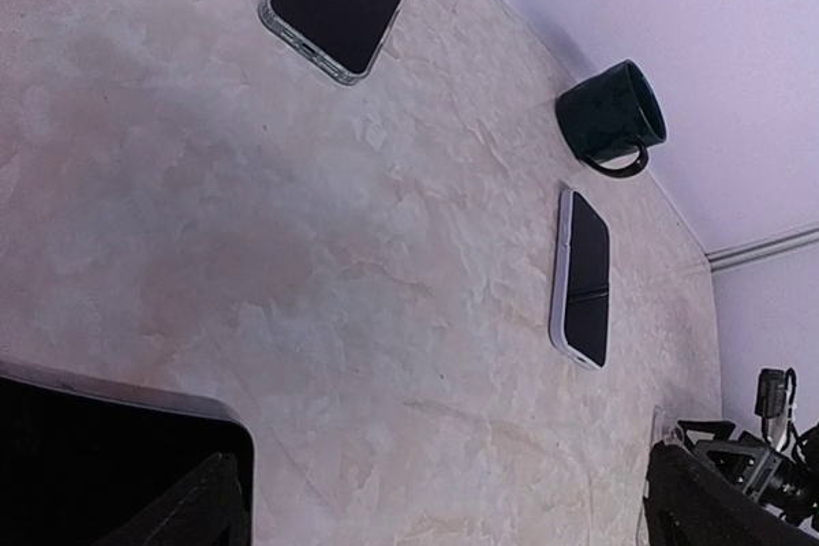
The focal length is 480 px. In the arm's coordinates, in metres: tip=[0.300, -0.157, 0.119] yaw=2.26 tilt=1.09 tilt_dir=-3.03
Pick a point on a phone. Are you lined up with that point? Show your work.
Phone: pixel (111, 463)
Spot straight below the gripper: (247, 454)
Error right in the picture ≈ -0.052 m
Error up in the picture ≈ -0.008 m
Picture right, in the arm's axes = (cos(yaw), sin(yaw)) = (cos(2.26), sin(2.26)) = (-0.636, 0.772)
Picture up, in the arm's axes = (-sin(yaw), cos(yaw)) = (-0.772, -0.636)
Move = error right × picture right + error up × picture up = -0.052 × (-0.636, 0.772) + (-0.008) × (-0.772, -0.636) = (0.039, -0.035) m
New position = tip + move = (0.300, -0.157) + (0.039, -0.035) = (0.339, -0.192) m
Distance to move = √(0.039² + (-0.035)²) = 0.052 m
Lined up (within 0.02 m)? 0.052 ≥ 0.02, so no
